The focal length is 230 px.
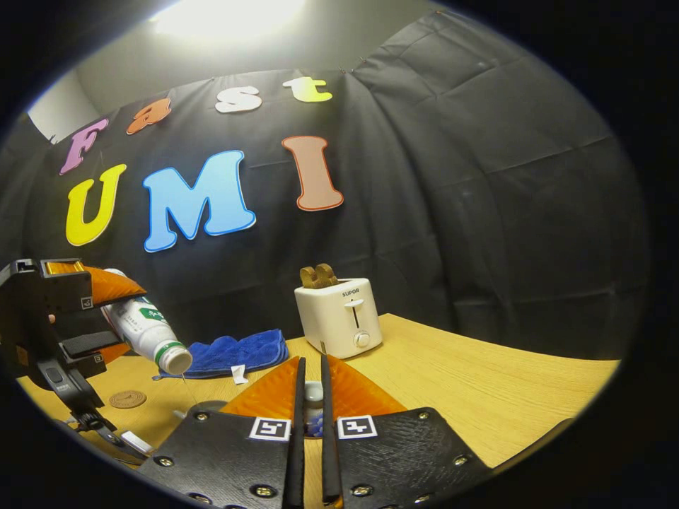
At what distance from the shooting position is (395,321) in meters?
0.600

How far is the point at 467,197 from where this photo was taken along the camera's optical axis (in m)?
0.537

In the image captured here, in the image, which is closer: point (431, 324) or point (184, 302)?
point (184, 302)

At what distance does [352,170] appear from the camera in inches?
32.09

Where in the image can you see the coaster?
(126, 399)

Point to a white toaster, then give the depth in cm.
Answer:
(338, 319), 41.7 cm

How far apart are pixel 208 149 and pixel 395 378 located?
3.056 ft

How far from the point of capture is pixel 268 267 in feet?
2.151

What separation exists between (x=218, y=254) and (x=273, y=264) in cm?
17.1

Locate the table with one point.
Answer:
(489,396)

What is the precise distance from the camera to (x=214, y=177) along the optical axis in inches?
24.85

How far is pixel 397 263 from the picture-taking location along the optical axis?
75.2 cm

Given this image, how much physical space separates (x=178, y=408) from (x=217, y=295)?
1.366 ft

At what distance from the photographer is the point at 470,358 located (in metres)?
0.287

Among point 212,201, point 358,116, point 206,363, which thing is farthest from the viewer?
point 358,116

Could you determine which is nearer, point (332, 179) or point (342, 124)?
point (332, 179)

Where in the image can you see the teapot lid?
[312, 410]

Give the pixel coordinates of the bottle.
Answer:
(148,330)

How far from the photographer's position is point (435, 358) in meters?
0.326

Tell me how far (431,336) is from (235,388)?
1.334 ft

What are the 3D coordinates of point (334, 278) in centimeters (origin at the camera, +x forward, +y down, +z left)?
(52.7, 6.4, 1.0)

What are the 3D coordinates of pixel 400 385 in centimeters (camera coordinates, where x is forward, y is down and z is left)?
(27.2, 21.4, -9.8)
